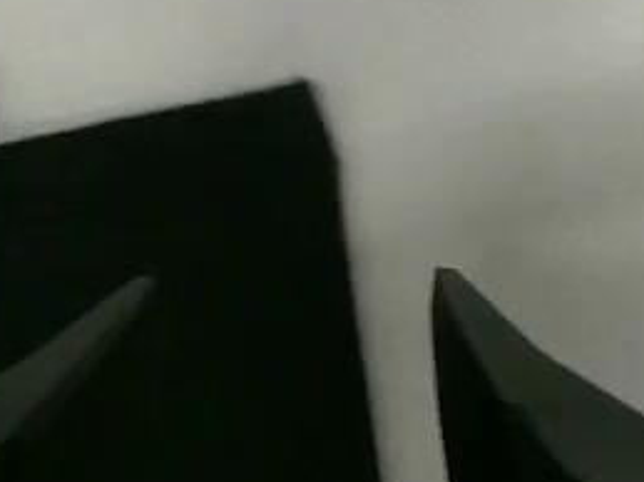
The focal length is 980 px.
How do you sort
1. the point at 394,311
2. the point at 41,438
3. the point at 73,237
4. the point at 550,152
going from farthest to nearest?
the point at 73,237
the point at 394,311
the point at 550,152
the point at 41,438

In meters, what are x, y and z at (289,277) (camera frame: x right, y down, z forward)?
(-0.007, 0.007, 0.209)

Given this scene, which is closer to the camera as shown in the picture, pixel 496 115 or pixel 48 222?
pixel 496 115

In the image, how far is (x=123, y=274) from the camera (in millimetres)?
227

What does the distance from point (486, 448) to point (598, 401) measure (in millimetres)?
13

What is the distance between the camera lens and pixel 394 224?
19.7 centimetres

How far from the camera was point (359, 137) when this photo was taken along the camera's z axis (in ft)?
0.648

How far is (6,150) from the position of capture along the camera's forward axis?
0.238 m

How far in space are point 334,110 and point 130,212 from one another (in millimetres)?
56

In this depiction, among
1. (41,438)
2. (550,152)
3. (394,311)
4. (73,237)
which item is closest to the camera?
(41,438)

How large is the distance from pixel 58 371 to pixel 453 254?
102 mm

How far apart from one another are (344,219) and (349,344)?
26mm

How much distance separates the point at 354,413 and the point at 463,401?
0.094m

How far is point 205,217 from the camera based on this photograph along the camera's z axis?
216 mm

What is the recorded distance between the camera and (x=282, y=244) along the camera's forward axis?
8.19 inches

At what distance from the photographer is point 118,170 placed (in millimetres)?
224

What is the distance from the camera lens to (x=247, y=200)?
0.210m

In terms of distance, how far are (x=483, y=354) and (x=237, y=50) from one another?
0.381ft

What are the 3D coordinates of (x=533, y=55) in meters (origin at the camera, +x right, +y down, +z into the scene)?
(0.039, -0.034, 0.178)

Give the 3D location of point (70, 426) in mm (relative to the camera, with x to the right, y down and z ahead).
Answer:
(-25, 18, 99)

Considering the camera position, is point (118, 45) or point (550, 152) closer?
point (550, 152)

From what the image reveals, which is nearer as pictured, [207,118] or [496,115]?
[496,115]

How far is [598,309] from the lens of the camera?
0.182 meters
